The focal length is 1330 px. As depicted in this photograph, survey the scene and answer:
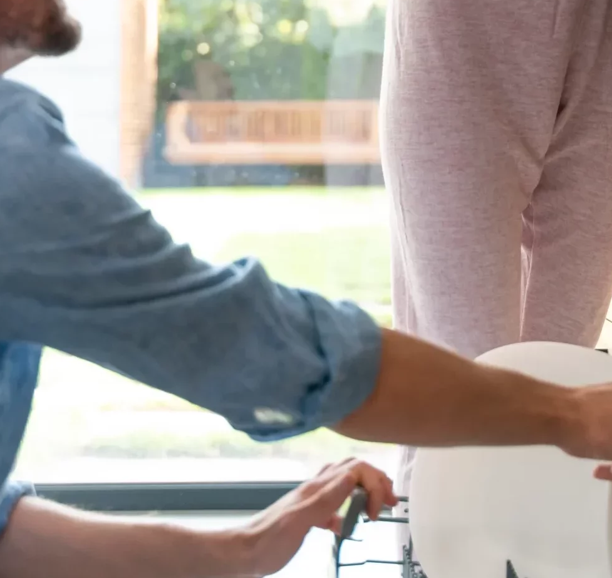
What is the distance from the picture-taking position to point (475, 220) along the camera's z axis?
1.48 meters

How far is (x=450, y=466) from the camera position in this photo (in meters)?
1.25

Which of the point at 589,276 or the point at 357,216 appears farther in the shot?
the point at 357,216

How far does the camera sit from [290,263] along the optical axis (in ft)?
8.79

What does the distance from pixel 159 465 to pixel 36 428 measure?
26 centimetres

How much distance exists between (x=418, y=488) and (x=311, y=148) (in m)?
1.48

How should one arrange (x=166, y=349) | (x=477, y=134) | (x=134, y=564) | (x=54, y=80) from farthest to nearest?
(x=54, y=80), (x=477, y=134), (x=134, y=564), (x=166, y=349)

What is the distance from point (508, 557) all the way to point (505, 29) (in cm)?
60

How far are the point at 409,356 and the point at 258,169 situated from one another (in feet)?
5.92

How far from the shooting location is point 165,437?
2.74 metres

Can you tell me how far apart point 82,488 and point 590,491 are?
1589 millimetres

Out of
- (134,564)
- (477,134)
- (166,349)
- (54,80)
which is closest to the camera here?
(166,349)

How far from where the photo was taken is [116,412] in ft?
9.00

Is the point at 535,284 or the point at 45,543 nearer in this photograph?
the point at 45,543

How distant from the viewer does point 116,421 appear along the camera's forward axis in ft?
9.00

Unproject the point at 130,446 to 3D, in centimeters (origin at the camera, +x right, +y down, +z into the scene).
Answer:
(-36, 32, 274)

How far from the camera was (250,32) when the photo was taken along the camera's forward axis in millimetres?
2623

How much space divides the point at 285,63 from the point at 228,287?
1857 mm

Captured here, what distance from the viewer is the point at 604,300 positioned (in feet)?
5.13

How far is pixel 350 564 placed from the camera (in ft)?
3.88

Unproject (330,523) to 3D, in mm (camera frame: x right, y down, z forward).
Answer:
(20, 191, 1090)

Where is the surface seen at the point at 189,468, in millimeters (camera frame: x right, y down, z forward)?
(-236, 364, 2729)
